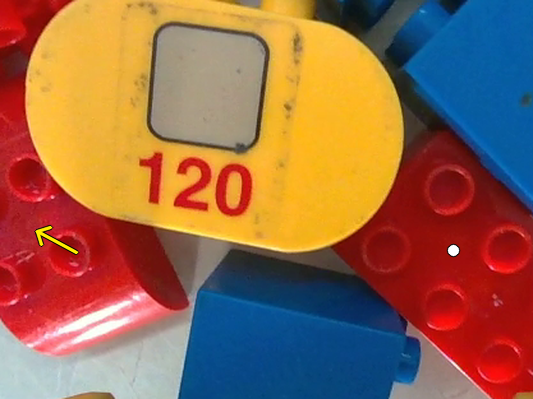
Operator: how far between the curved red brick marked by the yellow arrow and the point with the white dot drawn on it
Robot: 3.2 in.
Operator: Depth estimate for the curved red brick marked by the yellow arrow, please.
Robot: 4.0 in.
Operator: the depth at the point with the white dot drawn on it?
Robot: 3.6 in.
